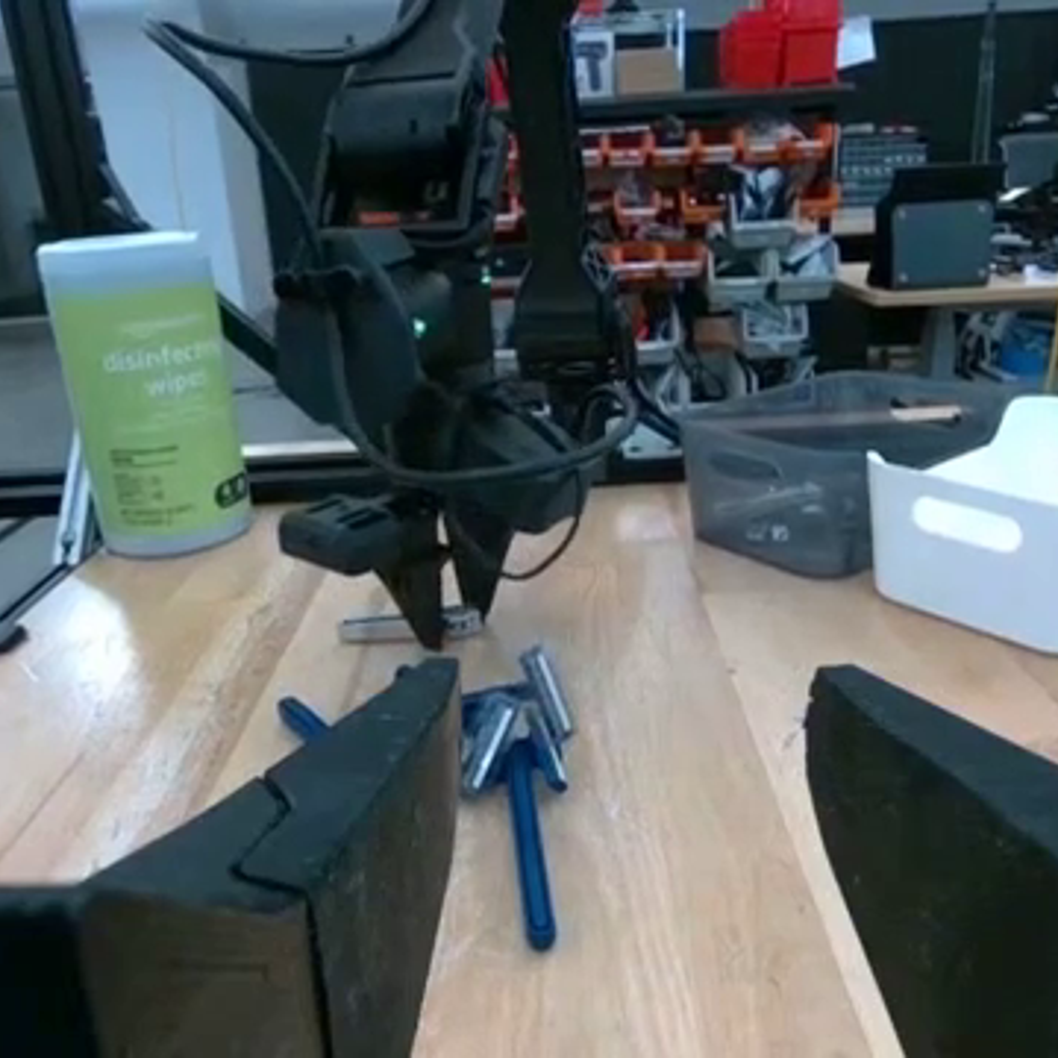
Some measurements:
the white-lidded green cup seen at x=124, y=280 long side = 0.209 metres.
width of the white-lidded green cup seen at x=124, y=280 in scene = 0.101 metres.
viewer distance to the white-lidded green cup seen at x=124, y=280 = 0.587 metres.
